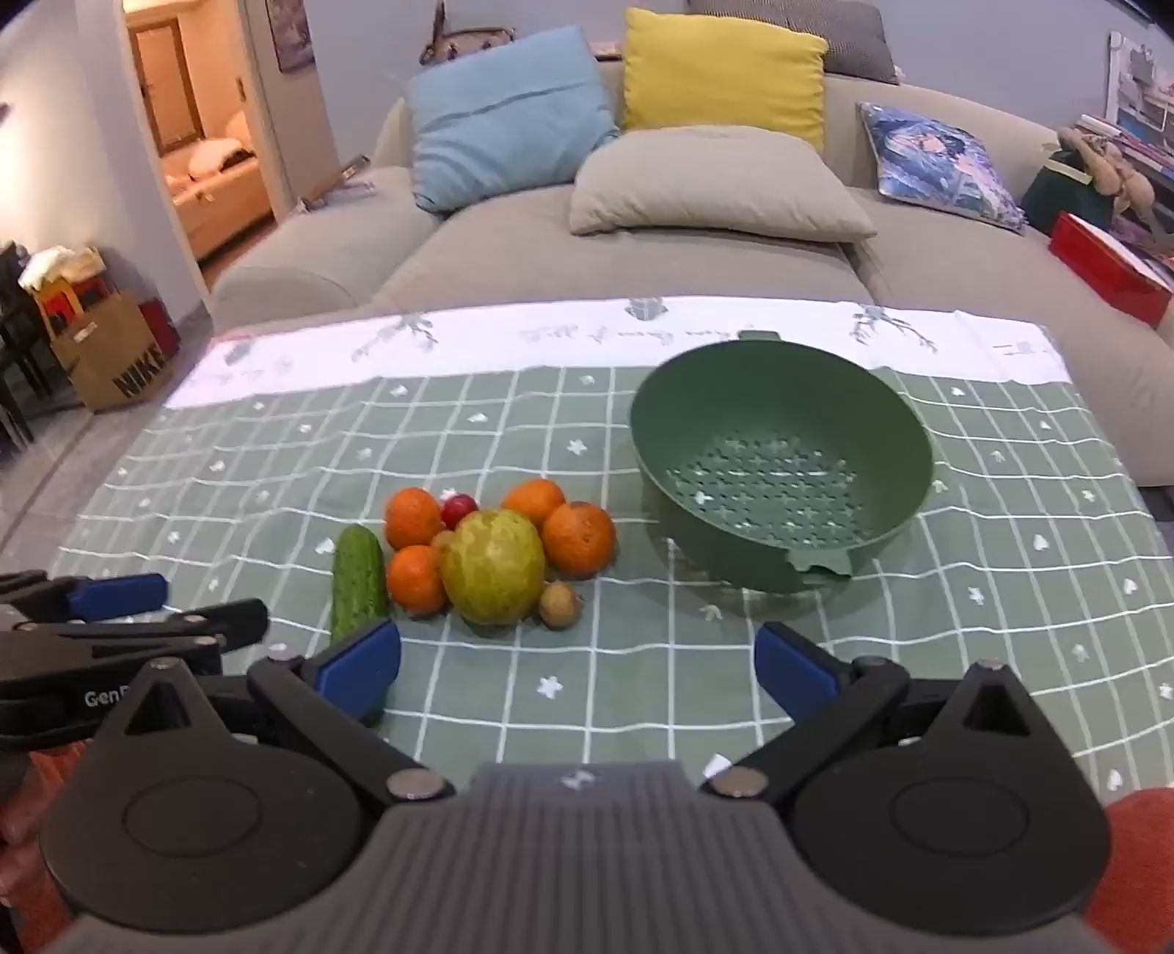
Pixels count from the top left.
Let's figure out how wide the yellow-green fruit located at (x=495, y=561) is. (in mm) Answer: Approximately 59 millimetres.
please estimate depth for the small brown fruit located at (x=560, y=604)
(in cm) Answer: About 31.8 centimetres from the camera.
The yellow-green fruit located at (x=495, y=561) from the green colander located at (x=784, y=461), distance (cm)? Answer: It comes to 24.0 centimetres.
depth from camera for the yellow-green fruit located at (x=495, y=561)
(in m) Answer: It's about 0.299 metres away.
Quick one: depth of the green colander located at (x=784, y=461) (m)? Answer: 0.406 metres, roughly.
